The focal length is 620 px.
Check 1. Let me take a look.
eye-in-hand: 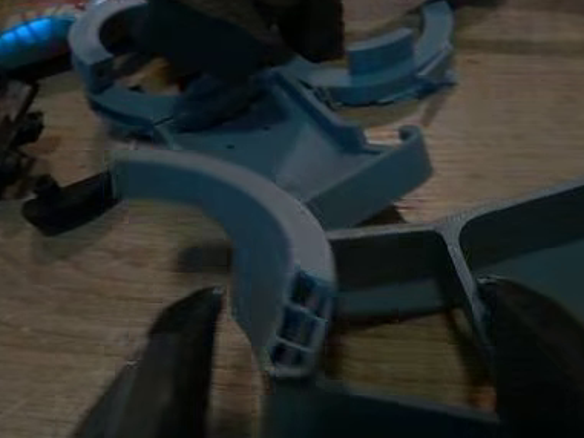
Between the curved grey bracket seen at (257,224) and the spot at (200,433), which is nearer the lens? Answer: The spot at (200,433).
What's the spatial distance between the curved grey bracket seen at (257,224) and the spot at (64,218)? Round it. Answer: Roughly 11 centimeters.
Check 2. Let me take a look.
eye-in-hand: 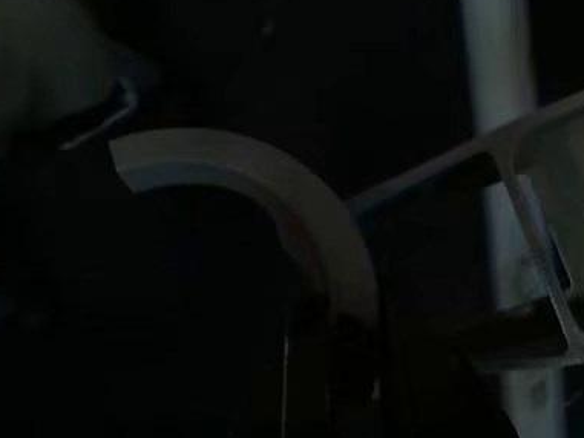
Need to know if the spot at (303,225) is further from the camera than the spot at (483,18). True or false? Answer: False.
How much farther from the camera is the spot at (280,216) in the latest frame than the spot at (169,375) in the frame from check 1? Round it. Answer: 3 centimeters.
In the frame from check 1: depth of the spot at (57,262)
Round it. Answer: Roughly 21 centimeters.
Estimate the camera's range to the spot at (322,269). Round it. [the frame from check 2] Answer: Roughly 10 centimeters.
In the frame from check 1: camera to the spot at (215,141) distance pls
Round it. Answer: Roughly 20 centimeters.
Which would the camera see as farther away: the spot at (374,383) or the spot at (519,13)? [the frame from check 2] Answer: The spot at (519,13).
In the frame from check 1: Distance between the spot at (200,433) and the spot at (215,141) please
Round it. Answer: Roughly 12 centimeters.
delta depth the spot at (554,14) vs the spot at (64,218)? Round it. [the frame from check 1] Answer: Roughly 3 centimeters.
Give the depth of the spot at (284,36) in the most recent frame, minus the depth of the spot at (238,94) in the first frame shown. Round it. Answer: 28 centimeters.
